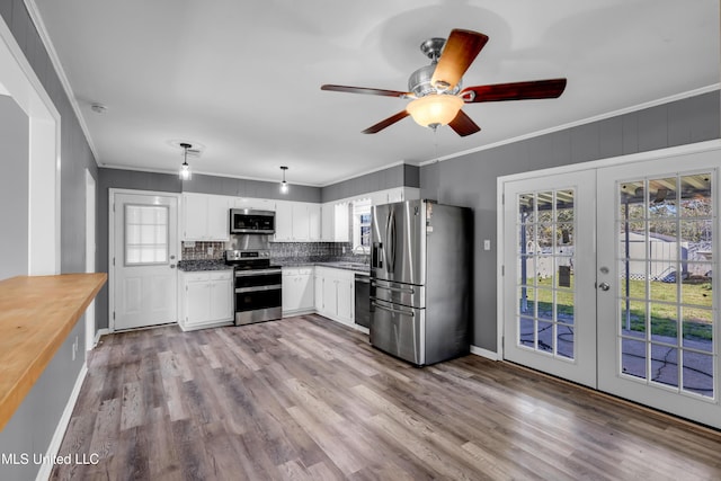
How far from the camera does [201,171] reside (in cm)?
554

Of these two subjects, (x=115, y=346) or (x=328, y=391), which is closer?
(x=328, y=391)

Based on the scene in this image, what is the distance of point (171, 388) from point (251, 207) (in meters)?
3.40

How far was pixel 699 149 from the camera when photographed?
2.56 m

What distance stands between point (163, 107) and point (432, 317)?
323cm

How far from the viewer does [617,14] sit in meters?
1.74

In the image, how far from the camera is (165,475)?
199 centimetres

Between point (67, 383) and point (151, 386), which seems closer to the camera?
point (67, 383)

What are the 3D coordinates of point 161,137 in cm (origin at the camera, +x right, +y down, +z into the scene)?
(-214, -110, 374)

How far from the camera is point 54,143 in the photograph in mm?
2213

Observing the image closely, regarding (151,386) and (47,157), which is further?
(151,386)

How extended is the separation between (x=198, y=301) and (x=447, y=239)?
12.2 ft

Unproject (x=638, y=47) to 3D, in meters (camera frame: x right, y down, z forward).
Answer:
(1.61, -1.12, 2.02)

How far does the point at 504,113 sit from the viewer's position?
9.87 feet

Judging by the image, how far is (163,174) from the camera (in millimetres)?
5410

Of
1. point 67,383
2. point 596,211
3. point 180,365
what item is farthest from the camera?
point 180,365

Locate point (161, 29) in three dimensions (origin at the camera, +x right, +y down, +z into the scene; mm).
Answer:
(-1072, -1136, 1873)

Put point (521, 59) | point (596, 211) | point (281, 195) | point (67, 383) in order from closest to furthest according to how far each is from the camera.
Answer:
1. point (521, 59)
2. point (67, 383)
3. point (596, 211)
4. point (281, 195)

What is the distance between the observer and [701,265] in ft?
8.49

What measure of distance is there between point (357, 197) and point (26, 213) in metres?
4.04

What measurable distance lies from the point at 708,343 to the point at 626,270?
2.30 feet

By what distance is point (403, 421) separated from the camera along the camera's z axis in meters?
2.58

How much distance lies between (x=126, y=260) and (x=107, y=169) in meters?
1.34
